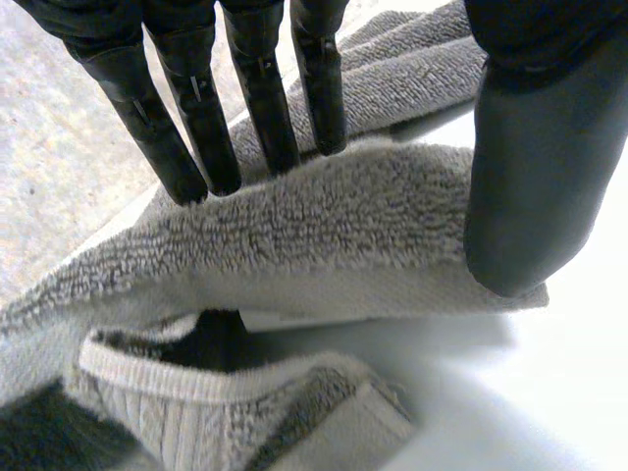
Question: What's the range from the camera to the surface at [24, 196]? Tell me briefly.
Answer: The estimated depth of the surface at [24, 196] from the camera is 54.0cm.

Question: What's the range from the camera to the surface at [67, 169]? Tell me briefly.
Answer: The estimated depth of the surface at [67, 169] from the camera is 56.4cm.

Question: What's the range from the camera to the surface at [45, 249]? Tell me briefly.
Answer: The estimated depth of the surface at [45, 249] from the camera is 56.5cm.

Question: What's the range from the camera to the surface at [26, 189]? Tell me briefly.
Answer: The estimated depth of the surface at [26, 189] from the camera is 54.0cm.

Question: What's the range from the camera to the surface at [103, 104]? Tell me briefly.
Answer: The estimated depth of the surface at [103, 104] from the camera is 57.7cm.

